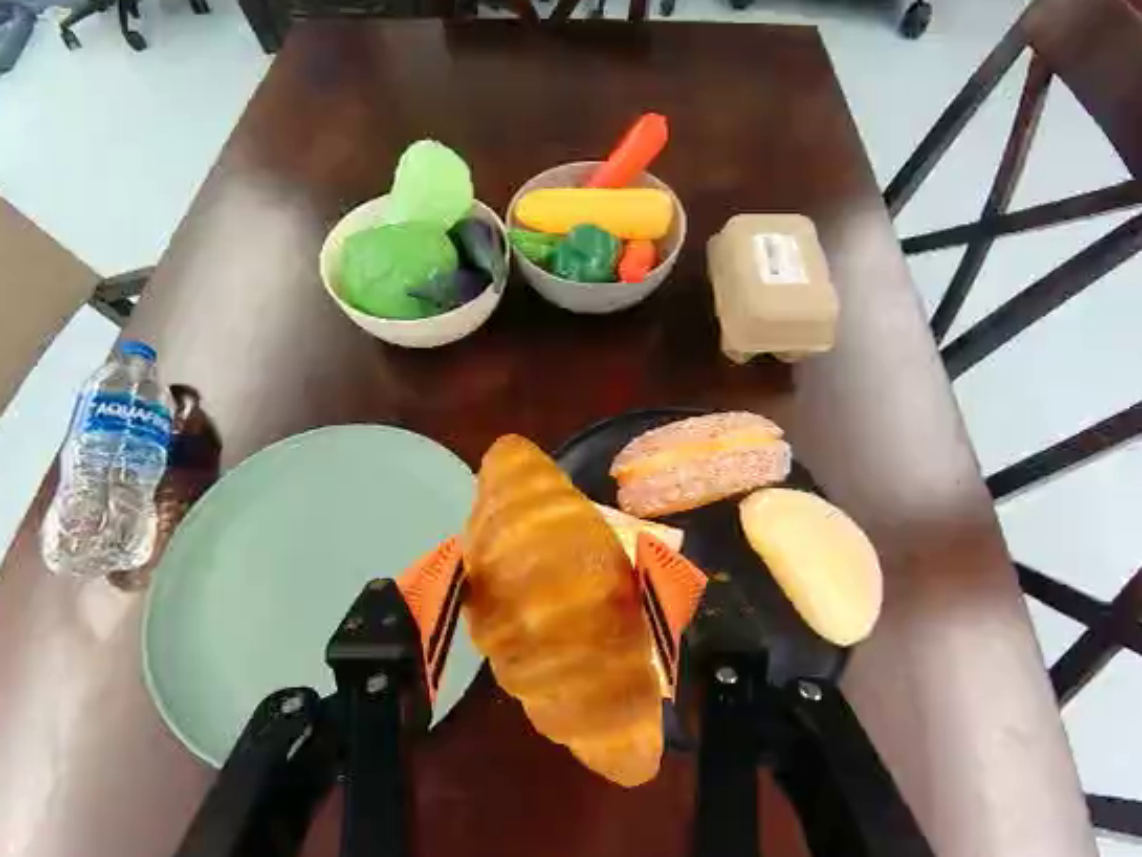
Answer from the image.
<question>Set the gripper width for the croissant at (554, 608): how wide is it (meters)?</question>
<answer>0.061 m</answer>
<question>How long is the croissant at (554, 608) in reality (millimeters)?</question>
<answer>134 mm</answer>
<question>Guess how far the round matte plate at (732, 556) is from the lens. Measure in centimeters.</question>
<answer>38.0 cm</answer>
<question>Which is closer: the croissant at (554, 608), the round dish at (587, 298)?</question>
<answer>the croissant</answer>
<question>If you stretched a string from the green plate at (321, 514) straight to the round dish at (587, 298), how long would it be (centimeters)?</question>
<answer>28.9 cm</answer>
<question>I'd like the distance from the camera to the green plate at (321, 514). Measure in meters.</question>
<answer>0.394 m</answer>
